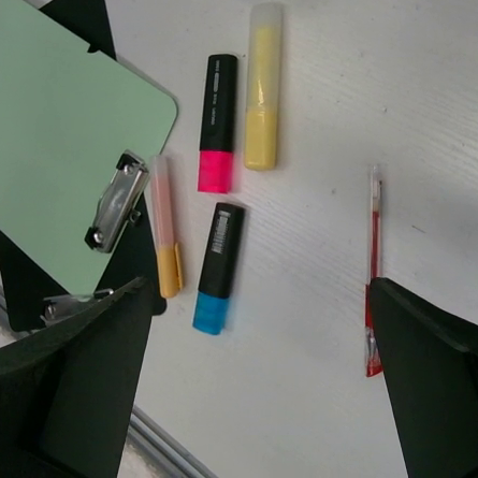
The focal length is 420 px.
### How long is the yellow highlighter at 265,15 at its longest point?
0.118 meters

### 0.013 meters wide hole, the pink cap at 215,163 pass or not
nope

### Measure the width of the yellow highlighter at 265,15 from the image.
0.022 meters

